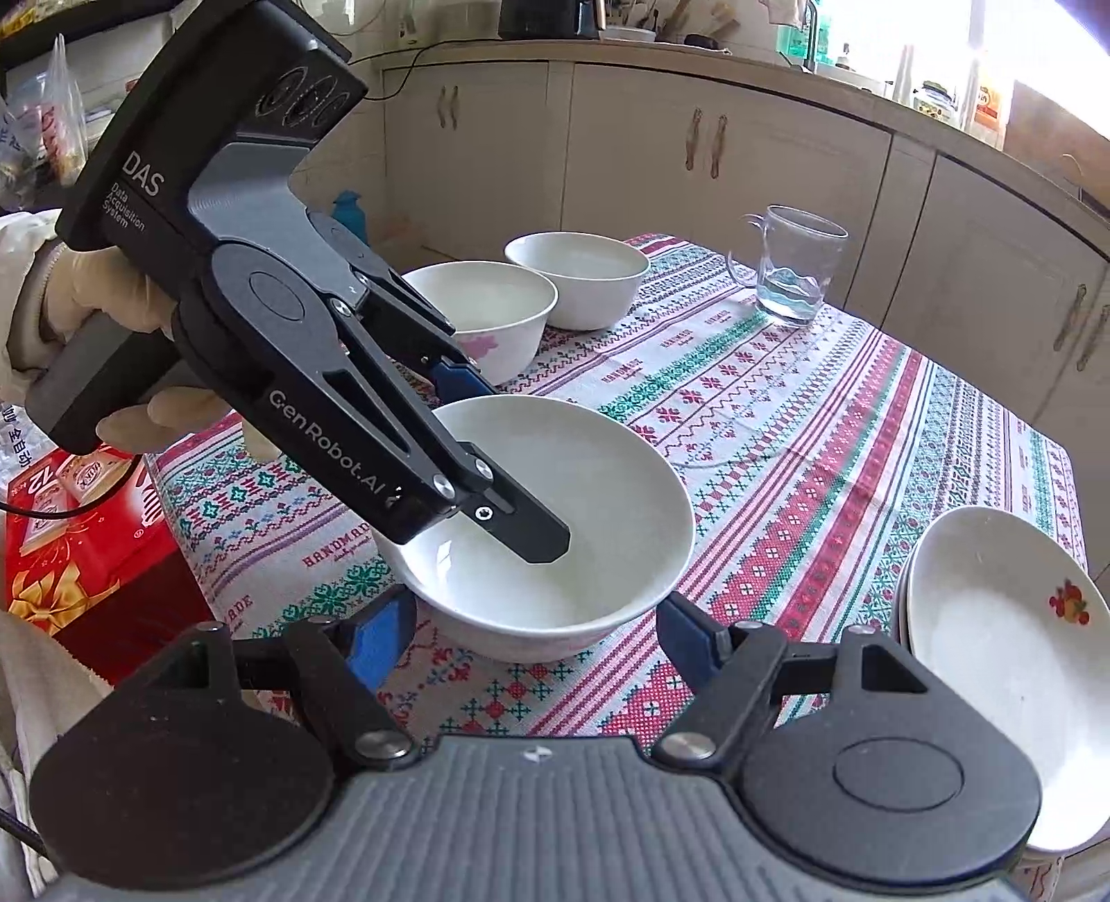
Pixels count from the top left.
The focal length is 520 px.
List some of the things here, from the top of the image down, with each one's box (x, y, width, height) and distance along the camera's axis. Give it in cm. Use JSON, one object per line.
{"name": "blue plastic bottle", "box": [332, 190, 36, 54], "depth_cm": 141.3}
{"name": "clear glass mug", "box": [726, 205, 123, 120], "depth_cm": 37.2}

